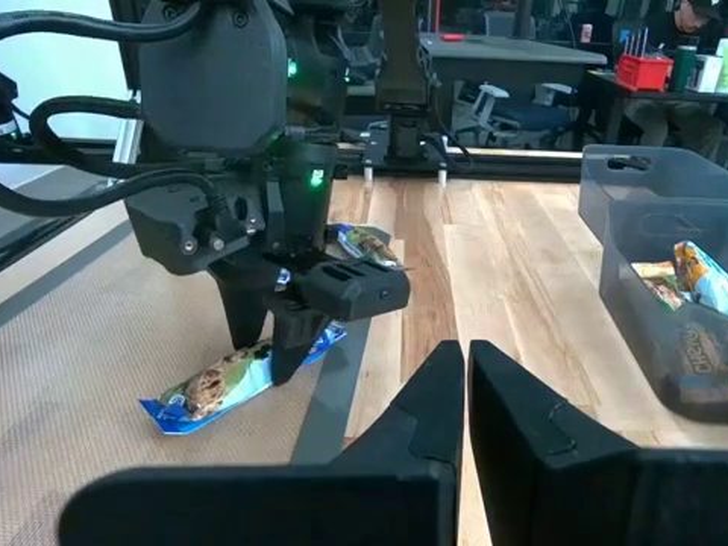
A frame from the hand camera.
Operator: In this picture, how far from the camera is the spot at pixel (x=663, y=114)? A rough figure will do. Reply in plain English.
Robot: 243 cm from the camera.
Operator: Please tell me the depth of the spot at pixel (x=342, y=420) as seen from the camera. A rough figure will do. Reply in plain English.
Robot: Roughly 30 cm.
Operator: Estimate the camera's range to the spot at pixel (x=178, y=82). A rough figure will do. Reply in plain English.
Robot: 21 cm from the camera.
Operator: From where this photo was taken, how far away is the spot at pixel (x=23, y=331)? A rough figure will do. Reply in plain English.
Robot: Estimated at 40 cm.
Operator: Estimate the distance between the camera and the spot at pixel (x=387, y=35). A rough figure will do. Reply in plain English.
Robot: About 59 cm.
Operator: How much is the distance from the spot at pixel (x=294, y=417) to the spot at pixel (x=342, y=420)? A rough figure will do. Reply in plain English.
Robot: My estimate is 3 cm.
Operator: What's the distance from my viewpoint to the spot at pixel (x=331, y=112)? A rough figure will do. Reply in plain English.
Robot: 27 cm from the camera.
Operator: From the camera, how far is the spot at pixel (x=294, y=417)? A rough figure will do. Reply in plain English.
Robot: The depth is 31 cm.
